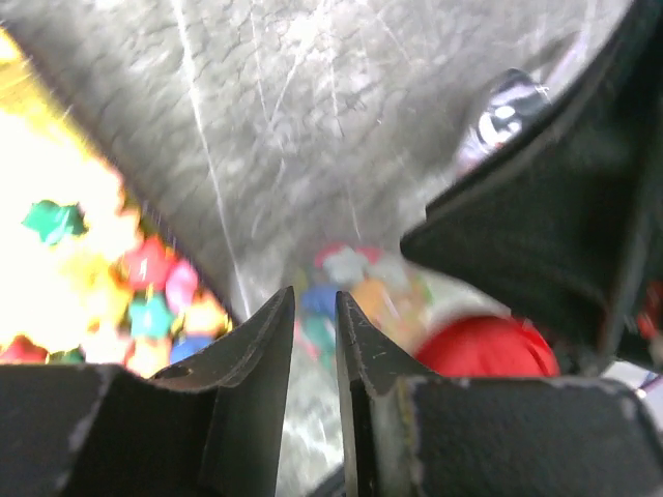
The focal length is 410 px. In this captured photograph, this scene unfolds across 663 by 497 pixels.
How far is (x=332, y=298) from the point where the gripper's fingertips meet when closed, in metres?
0.053

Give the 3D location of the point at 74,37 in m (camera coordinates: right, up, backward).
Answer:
(-0.113, 0.094, -0.176)

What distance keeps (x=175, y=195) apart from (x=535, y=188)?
0.541ft

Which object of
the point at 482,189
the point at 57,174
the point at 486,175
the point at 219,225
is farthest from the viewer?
the point at 219,225

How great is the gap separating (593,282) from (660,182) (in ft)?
0.127

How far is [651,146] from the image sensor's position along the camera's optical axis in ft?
0.267

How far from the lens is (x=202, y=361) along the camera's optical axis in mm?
82

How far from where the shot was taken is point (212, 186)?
0.211 metres

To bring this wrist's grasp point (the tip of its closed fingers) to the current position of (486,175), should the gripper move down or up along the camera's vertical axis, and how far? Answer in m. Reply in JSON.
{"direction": "up", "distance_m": 0.046}

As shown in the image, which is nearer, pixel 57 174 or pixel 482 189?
pixel 482 189

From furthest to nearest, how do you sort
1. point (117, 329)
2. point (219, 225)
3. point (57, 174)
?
point (219, 225)
point (117, 329)
point (57, 174)

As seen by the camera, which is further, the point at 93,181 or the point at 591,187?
the point at 93,181

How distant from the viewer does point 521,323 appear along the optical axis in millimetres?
137

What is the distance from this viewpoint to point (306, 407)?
0.260 meters

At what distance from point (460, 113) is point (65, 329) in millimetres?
256

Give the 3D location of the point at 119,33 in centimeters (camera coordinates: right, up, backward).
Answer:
(-9.6, 9.9, -18.2)

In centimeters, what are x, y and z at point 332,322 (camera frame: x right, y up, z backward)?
(0.1, -3.4, -19.5)

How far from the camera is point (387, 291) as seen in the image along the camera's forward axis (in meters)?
0.206

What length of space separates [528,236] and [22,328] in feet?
0.719

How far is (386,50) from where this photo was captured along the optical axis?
23.3 centimetres

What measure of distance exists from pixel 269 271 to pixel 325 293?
4.3 centimetres

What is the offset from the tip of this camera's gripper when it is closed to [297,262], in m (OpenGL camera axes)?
(-0.013, 0.011, -0.089)

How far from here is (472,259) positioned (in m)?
0.142

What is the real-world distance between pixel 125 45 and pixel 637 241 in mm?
210

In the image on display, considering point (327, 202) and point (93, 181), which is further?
point (327, 202)

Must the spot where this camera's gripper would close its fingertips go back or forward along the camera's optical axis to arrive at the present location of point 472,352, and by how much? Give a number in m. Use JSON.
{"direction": "back", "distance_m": 0.020}

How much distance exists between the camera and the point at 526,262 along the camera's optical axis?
128 millimetres
